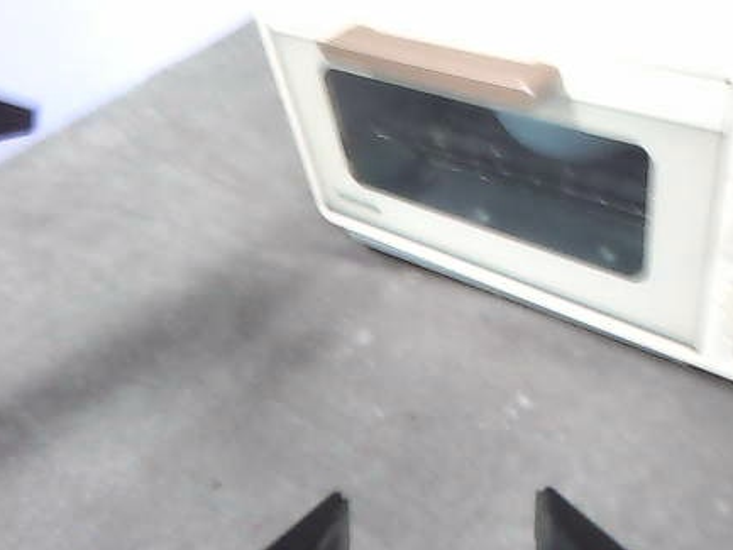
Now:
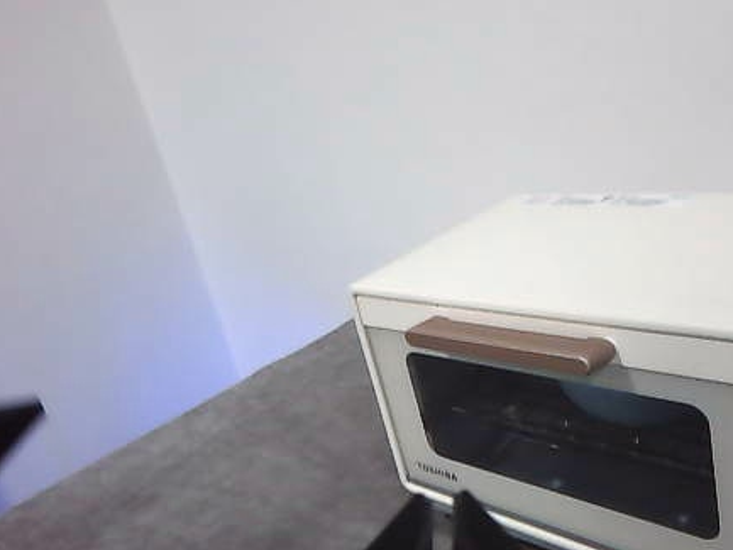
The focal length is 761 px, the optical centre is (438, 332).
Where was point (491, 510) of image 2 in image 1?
[414, 242]
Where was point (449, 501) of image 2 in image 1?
[372, 234]
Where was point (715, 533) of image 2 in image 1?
[642, 274]
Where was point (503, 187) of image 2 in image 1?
out of view
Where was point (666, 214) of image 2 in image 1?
out of view
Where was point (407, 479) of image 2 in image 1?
[325, 208]
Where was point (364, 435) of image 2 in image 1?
[279, 155]
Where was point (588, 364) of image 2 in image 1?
[532, 96]
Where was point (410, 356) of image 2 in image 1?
[329, 73]
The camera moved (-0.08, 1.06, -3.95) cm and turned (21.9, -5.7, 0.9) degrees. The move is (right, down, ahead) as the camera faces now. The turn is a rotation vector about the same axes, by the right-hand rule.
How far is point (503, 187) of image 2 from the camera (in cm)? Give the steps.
In image 1: out of view, so can't triangulate
Depth: about 90.3 cm
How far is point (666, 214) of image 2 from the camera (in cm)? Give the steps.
In image 1: out of view, so can't triangulate
Depth: about 53.5 cm
